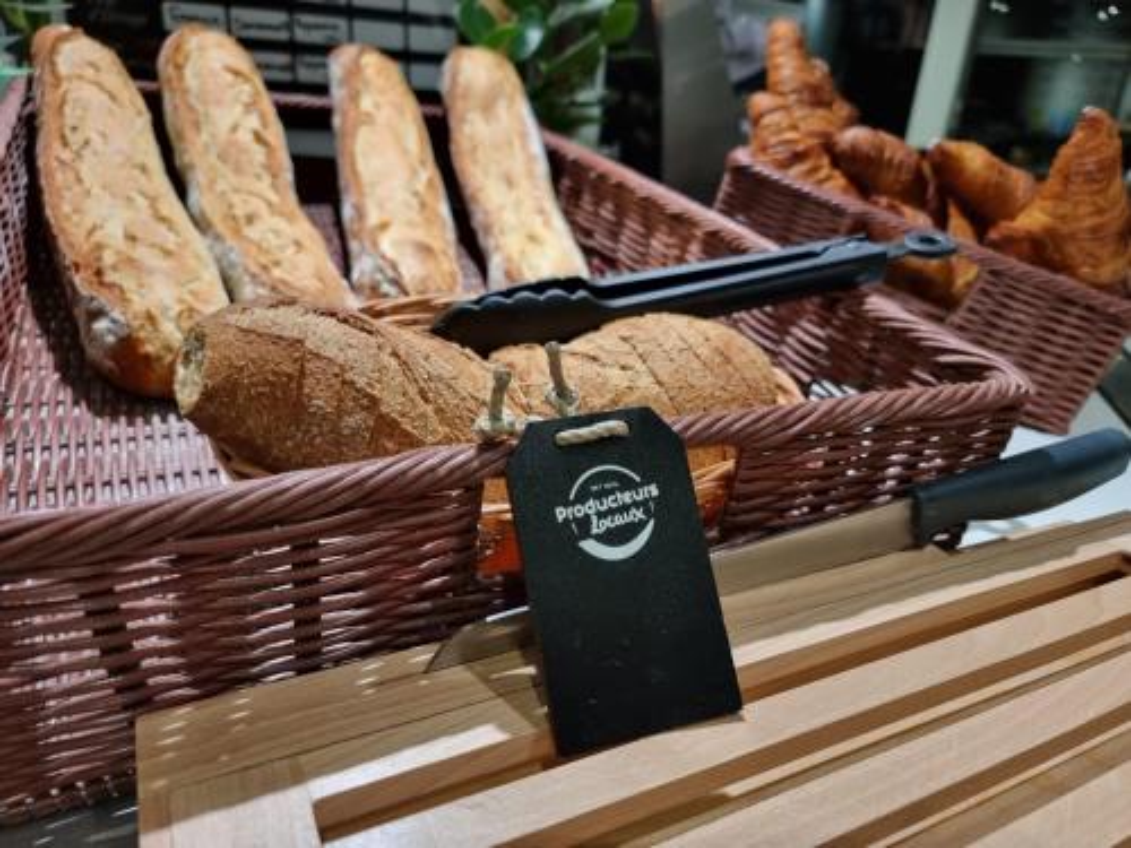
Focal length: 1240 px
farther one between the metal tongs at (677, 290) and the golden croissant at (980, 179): the golden croissant
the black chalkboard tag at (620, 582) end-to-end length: 5 in
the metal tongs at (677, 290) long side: 10 in
